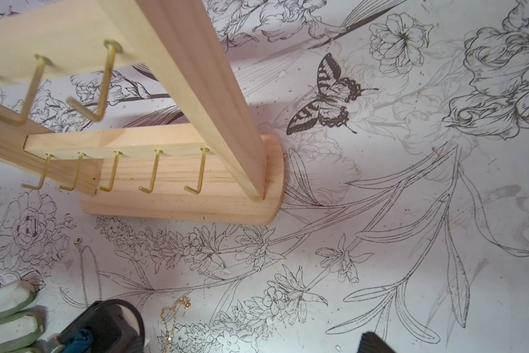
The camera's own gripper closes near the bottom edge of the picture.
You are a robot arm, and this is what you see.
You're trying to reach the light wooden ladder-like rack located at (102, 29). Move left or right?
left
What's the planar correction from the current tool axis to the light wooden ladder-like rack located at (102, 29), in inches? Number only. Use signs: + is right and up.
[-2.2, 4.0]
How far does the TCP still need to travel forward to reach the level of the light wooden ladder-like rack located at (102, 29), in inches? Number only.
1.9
